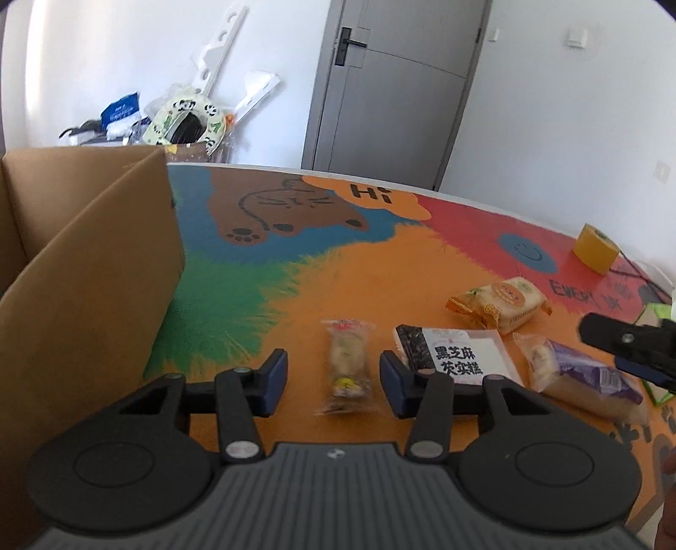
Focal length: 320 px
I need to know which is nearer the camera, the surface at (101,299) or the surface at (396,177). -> the surface at (101,299)
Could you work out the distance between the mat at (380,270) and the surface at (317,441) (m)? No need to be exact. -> 0.15 m
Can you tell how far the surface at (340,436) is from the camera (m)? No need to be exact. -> 0.14 m
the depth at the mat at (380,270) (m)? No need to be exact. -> 0.26 m
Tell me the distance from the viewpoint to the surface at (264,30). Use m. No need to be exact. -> 1.22 m
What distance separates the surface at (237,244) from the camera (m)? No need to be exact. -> 0.25 m
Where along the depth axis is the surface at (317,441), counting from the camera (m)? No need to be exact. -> 0.14 m
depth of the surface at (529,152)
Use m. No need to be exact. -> 1.01 m
